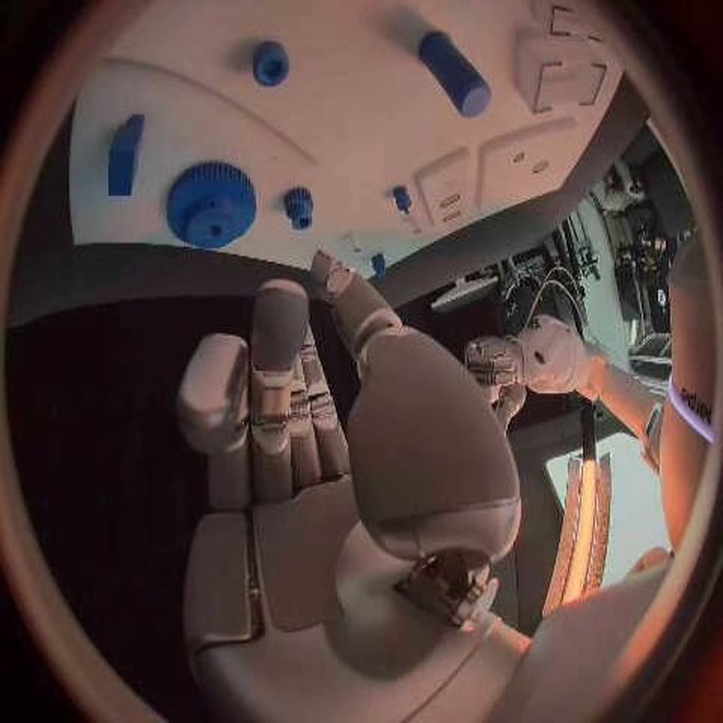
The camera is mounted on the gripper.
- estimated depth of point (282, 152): 93mm
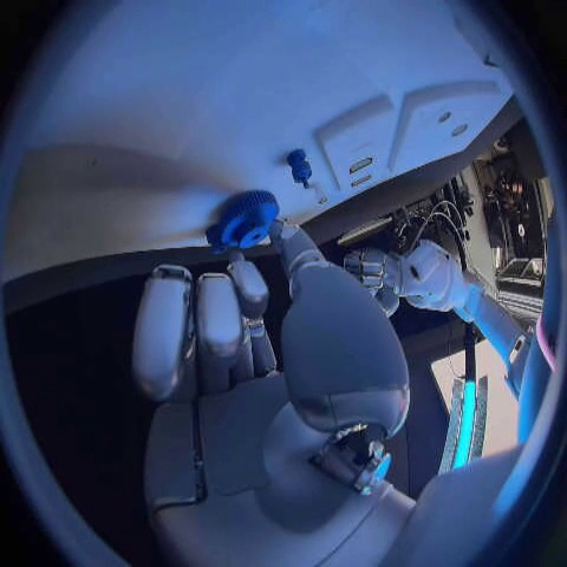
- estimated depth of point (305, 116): 67mm
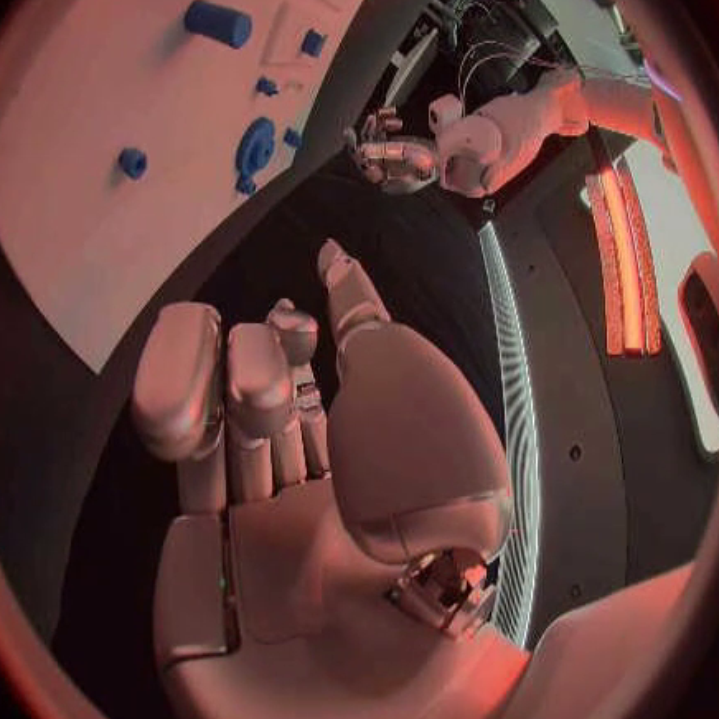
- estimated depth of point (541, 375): 1198mm
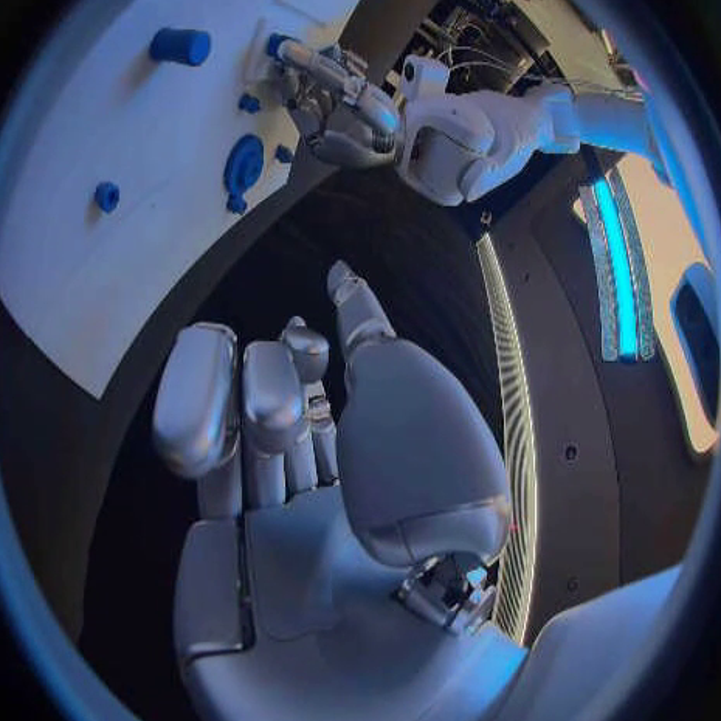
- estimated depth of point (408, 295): 1138mm
